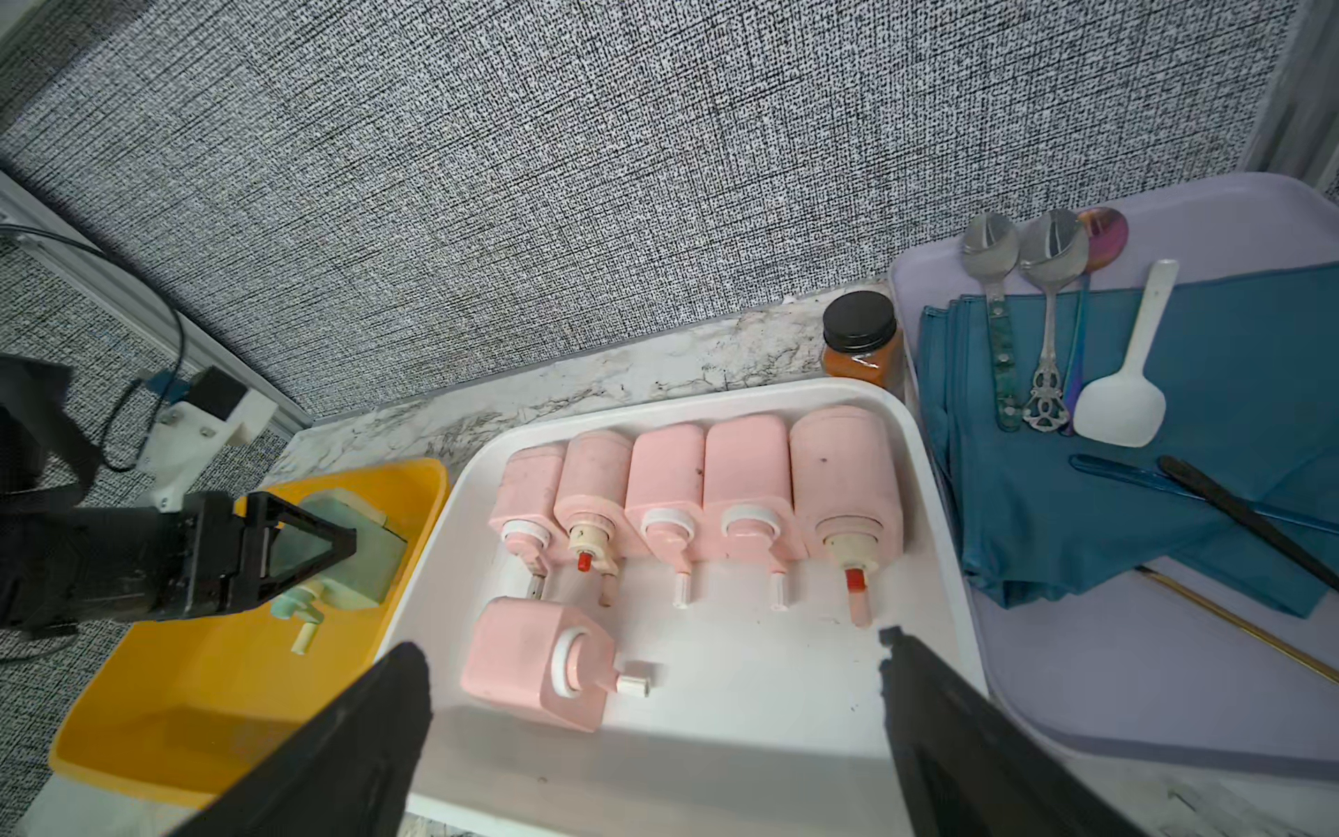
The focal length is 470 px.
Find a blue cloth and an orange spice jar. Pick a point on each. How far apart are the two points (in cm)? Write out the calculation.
Blue cloth: at (1057, 527), depth ~ 24.8 cm
Orange spice jar: at (862, 335), depth ~ 29.3 cm
Offset across the image ~ 13.2 cm
Depth offset = 29.3 - 24.8 = 4.5 cm
Distance = sqrt(offset across the image**2 + depth offset**2) = sqrt(13.2**2 + 4.5**2) = 13.9 cm
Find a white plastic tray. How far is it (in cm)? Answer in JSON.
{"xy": [750, 748], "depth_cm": 26.8}
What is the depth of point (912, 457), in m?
0.264
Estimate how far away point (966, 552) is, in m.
0.262
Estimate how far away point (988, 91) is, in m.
0.392
